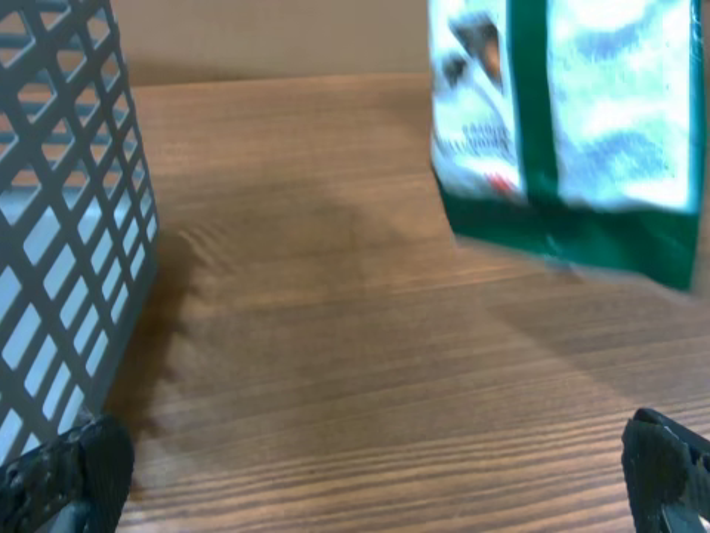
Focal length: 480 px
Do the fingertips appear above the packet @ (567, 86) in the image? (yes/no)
No
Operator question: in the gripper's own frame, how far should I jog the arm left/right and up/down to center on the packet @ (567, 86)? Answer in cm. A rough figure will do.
Right: 8 centimetres, up: 5 centimetres
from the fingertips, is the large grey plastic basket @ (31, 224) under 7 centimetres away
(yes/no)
No
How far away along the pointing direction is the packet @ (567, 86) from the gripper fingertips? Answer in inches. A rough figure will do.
6 inches
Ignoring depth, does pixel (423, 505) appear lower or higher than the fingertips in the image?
Lower
